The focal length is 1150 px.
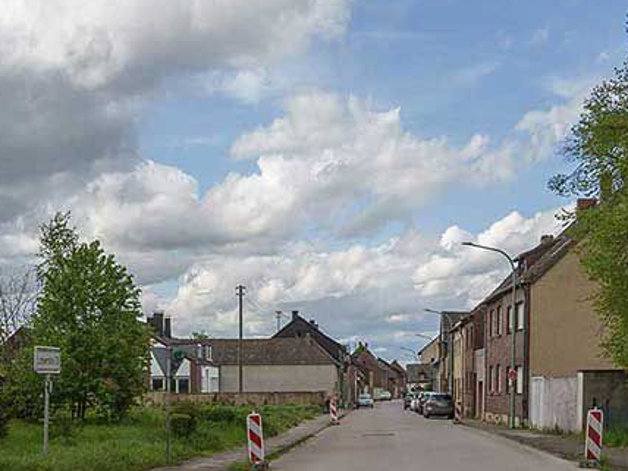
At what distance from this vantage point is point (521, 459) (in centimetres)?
2652

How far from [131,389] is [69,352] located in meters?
2.57

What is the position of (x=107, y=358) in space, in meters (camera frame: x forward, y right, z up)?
(37.59, -6.84, -4.09)

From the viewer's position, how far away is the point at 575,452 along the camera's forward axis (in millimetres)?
28735

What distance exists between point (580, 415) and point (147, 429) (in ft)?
46.1

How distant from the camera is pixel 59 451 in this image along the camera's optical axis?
75.7 feet

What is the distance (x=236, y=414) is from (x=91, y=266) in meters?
8.55

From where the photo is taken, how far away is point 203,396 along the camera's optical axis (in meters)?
79.3

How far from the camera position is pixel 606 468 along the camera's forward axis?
22890 millimetres

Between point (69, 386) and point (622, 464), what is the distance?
65.7 feet

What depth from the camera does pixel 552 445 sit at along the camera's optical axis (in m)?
32.7

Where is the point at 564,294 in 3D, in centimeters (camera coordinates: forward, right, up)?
(5080, 1096, -260)

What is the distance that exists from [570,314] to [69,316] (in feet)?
76.0

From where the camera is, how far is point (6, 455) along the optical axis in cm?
2158

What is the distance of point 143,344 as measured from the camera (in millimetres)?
38961

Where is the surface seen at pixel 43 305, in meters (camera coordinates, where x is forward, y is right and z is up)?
(37.98, -9.08, -2.36)

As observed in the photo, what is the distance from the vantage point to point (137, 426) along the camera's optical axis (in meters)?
37.0
